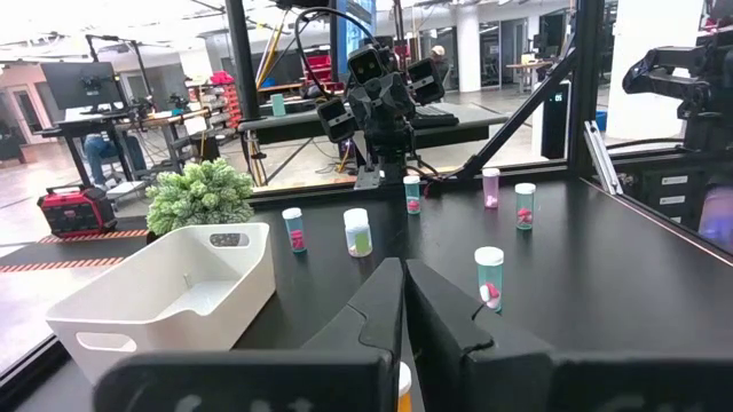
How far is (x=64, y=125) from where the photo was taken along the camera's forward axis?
10.600 feet

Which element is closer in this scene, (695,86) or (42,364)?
(42,364)

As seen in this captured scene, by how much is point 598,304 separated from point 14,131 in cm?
527.5

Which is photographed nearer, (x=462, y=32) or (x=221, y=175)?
(x=221, y=175)

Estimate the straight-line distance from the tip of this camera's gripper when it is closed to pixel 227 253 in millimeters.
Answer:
399

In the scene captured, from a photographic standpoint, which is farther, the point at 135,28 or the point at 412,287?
the point at 135,28

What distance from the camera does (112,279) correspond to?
1.263ft

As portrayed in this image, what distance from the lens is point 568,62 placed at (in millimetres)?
640

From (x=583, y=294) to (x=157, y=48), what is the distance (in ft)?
14.68

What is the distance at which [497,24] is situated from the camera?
345.6cm

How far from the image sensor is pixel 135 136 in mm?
3616

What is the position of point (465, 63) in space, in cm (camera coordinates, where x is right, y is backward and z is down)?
(92.8, -358.1, -141.5)

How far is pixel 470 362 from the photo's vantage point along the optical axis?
0.06 m

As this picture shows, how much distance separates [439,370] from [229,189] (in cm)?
51.5

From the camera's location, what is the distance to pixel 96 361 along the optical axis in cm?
33.1

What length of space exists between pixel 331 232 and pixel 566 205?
34.7 centimetres

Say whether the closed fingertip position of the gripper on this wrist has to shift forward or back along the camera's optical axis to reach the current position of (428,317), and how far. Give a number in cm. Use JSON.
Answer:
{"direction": "back", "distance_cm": 3.3}

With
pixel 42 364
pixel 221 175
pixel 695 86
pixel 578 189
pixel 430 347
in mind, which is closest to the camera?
pixel 430 347

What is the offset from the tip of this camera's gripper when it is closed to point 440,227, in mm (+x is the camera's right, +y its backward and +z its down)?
(89, -413, 6)

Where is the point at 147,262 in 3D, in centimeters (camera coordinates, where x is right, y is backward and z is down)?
(-25.7, -42.6, 6.2)

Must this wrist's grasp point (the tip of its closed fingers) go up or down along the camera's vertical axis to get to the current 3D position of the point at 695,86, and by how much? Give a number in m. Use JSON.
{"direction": "up", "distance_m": 0.240}

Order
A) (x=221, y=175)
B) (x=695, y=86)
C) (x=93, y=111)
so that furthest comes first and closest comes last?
(x=93, y=111)
(x=695, y=86)
(x=221, y=175)

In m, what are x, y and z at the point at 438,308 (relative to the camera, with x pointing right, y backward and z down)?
(0.014, -0.074, 0.020)

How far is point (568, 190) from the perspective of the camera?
58.5 centimetres

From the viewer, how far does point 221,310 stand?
348 mm

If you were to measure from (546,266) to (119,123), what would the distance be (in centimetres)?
411.5

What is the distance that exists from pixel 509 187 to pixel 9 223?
347.8 cm
